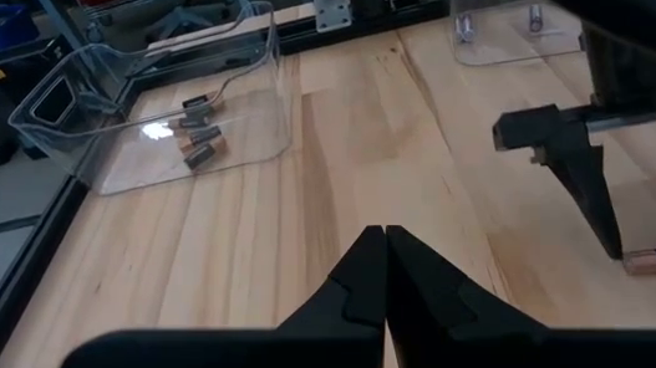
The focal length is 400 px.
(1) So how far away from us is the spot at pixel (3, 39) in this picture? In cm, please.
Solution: ~255 cm
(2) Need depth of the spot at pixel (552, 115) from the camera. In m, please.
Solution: ~0.22 m
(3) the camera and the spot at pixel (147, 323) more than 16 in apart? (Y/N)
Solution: N
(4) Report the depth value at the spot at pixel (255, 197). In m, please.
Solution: ~0.38 m
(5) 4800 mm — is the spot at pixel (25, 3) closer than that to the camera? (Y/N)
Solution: Y
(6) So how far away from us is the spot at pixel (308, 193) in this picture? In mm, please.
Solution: ~371 mm
